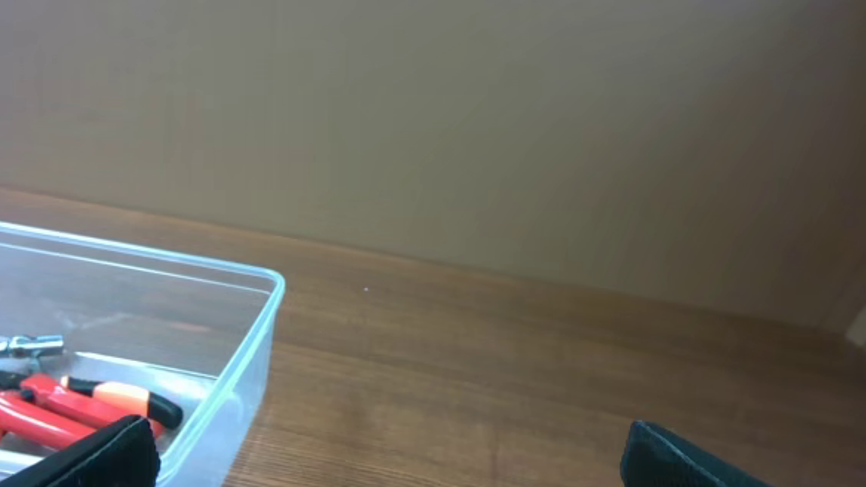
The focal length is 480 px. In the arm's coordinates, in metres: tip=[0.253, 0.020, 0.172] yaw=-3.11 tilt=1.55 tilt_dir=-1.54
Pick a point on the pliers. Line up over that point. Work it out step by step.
Pliers: at (54, 409)
Where the gripper would land: below the picture
Gap right in the picture ≈ -0.187 m
Gap up in the picture ≈ 0.156 m
Picture right, in the arm's axes = (cos(yaw), sin(yaw)) = (cos(-3.11), sin(-3.11)) = (-1.000, -0.032)
Picture up, in the arm's axes = (-sin(yaw), cos(yaw)) = (0.032, -1.000)
Move = gap right × picture right + gap up × picture up = -0.187 × (-1.000, -0.032) + 0.156 × (0.032, -1.000) = (0.192, -0.150) m
Goal = tip + move = (0.253, 0.020) + (0.192, -0.150) = (0.445, -0.130) m
Distance to move = √(0.192² + (-0.150)²) = 0.244 m
Already lined up (within 0.02 m)? 0.244 ≥ 0.02, so no
